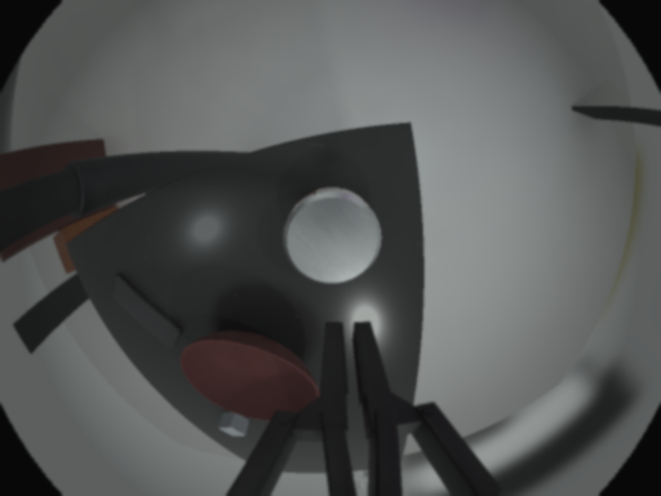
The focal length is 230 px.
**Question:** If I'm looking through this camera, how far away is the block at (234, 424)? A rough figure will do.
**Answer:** 34 cm.

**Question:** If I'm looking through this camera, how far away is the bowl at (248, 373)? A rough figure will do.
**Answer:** 30 cm.

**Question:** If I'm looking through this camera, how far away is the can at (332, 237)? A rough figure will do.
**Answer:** 19 cm.

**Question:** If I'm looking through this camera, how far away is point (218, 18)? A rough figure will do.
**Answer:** 68 cm.

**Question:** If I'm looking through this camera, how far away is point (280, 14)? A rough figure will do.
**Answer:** 71 cm.

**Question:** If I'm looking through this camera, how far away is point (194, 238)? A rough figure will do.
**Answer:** 22 cm.

